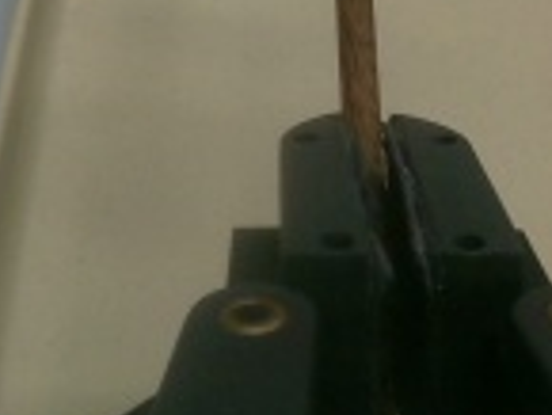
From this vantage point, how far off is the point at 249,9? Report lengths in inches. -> Roughly 7.8 in.
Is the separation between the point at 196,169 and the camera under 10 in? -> Yes.
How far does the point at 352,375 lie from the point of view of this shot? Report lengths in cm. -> Roughly 8.0 cm.
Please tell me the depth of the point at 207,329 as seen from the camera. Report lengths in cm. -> Roughly 7.2 cm.
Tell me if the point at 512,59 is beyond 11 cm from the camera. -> Yes.
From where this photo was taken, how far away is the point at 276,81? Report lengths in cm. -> Roughly 19.1 cm.
